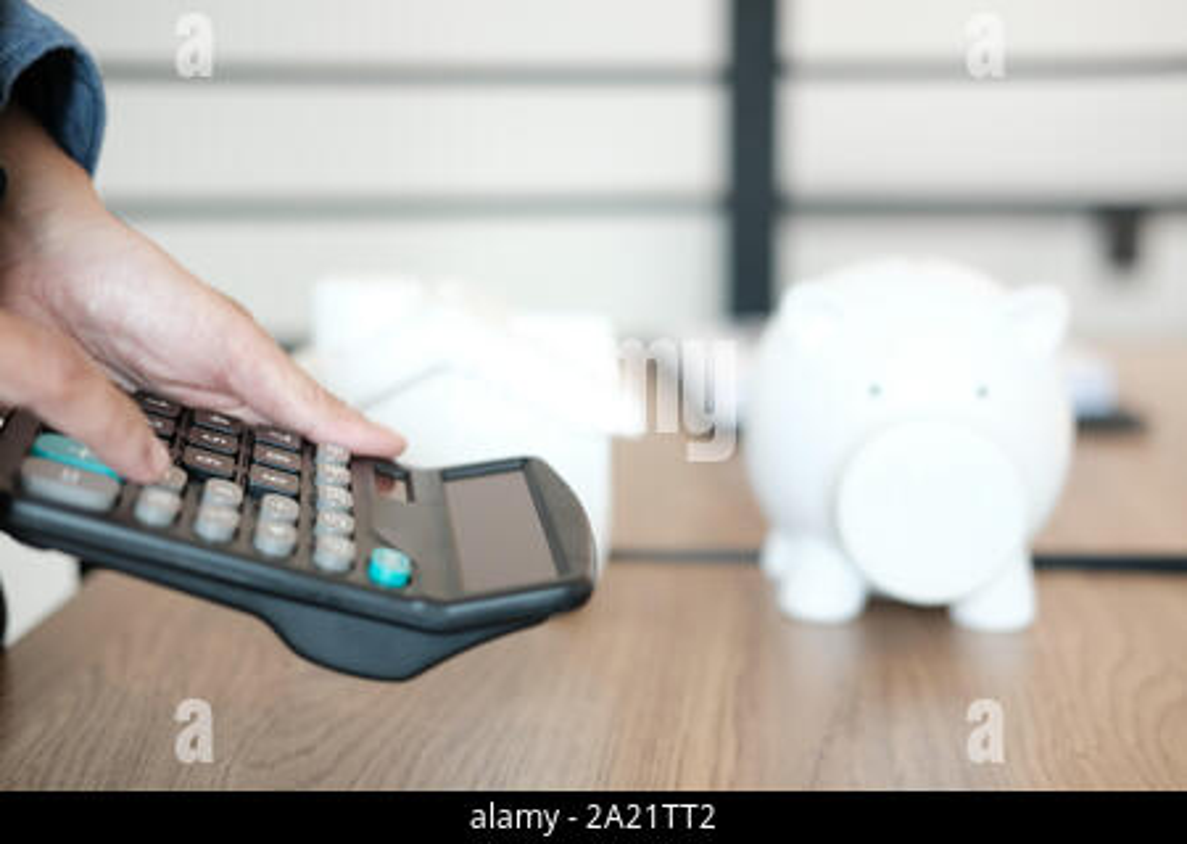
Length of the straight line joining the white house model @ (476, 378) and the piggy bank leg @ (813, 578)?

116mm.

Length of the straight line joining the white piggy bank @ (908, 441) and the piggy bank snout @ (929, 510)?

20mm.

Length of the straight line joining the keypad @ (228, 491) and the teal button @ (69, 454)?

37mm.

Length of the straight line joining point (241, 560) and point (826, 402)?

194mm.

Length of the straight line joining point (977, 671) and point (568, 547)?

147mm.

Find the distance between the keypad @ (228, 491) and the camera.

434mm.

